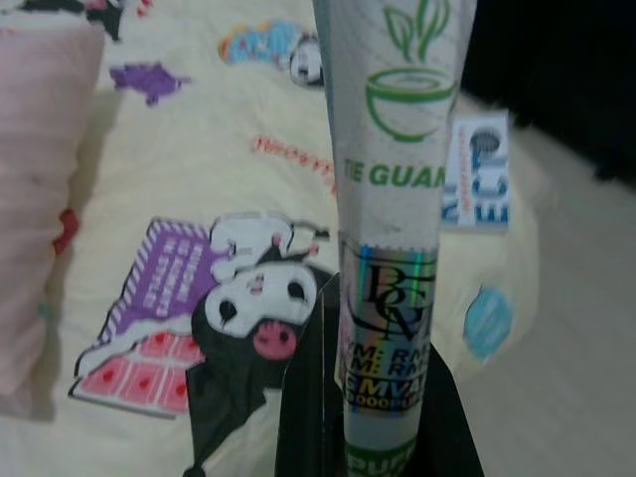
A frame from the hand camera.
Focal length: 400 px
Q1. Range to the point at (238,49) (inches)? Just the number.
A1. 25.4

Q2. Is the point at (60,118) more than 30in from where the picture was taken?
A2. no

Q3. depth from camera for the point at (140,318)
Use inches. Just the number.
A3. 13.8

